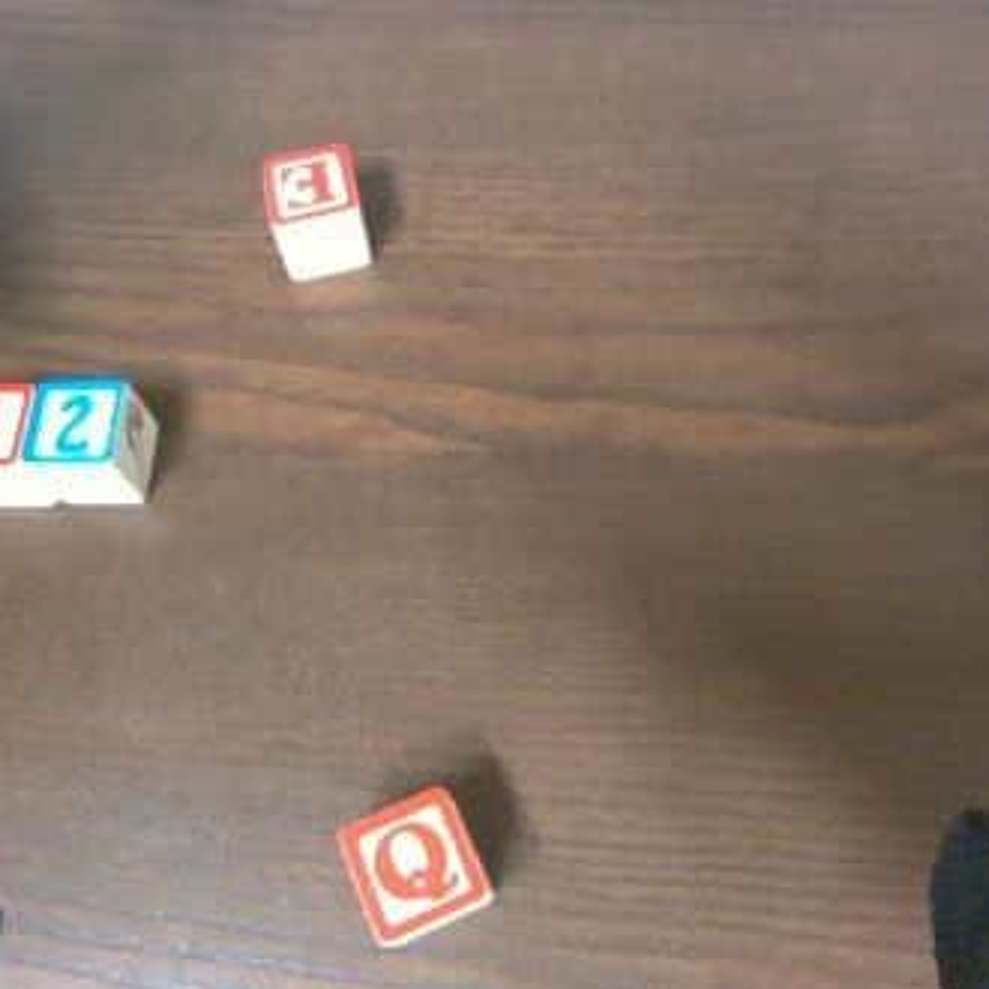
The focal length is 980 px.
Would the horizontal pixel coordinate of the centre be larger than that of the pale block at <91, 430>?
yes
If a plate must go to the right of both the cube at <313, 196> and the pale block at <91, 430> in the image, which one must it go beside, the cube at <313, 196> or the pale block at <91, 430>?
the cube
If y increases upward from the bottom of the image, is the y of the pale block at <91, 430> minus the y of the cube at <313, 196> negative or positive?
negative
